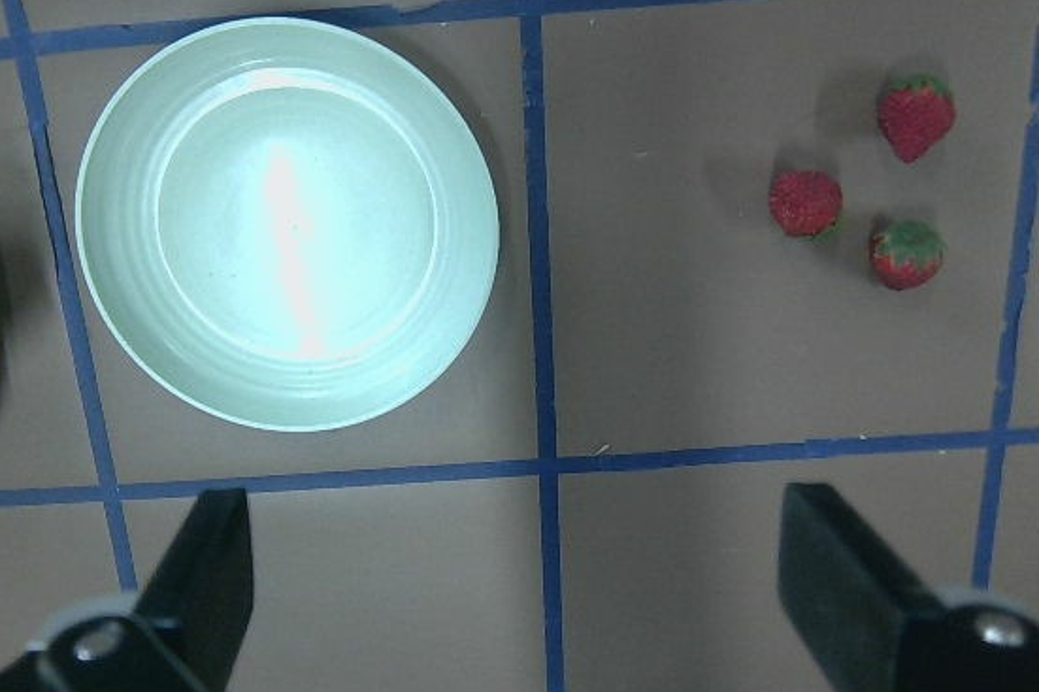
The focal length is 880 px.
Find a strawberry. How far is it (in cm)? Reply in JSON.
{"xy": [915, 114], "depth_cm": 39.1}
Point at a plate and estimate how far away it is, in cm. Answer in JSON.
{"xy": [287, 212], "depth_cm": 42.6}
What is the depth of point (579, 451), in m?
0.47
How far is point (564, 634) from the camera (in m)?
0.51
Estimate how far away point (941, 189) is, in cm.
42.9
